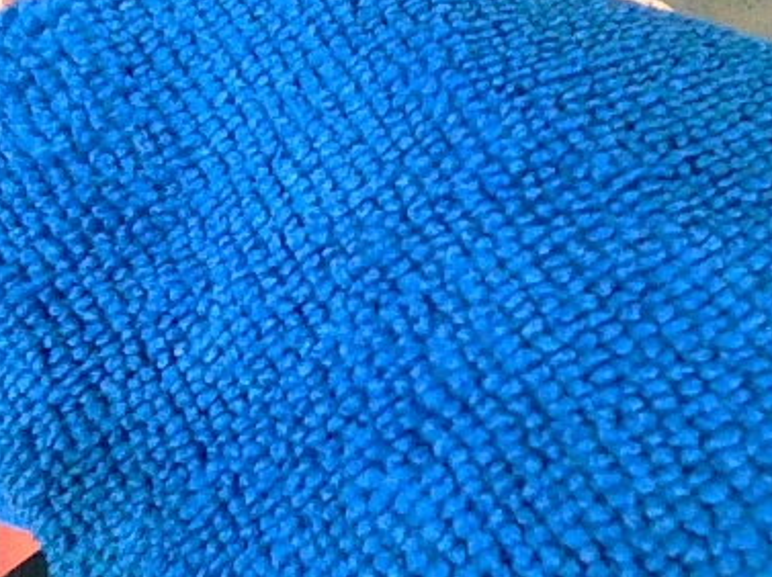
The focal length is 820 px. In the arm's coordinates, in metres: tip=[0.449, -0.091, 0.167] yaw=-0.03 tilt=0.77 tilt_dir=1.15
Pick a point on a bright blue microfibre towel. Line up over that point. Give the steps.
Bright blue microfibre towel: pixel (523, 377)
Where the gripper would land: (483, 507)
Error right in the picture ≈ -0.013 m, ignoring height (the point only appears right of the landing spot because of the viewpoint)
Error up in the picture ≈ 0.013 m
Picture right, in the arm's axes = (cos(yaw), sin(yaw)) = (cos(-0.03), sin(-0.03)) = (1.000, -0.030)
Picture up, in the arm's axes = (-sin(yaw), cos(yaw)) = (0.030, 1.000)
Move = error right * picture right + error up * picture up = -0.013 * (1.000, -0.030) + 0.013 * (0.030, 1.000) = (-0.013, 0.013) m
Target = tip + move = (0.449, -0.091) + (-0.013, 0.013) = (0.436, -0.078) m
Distance to move = sqrt((-0.013)^2 + 0.013^2) = 0.018 m
Lined up before the move (within 0.02 m)? 0.018 < 0.02, so yes
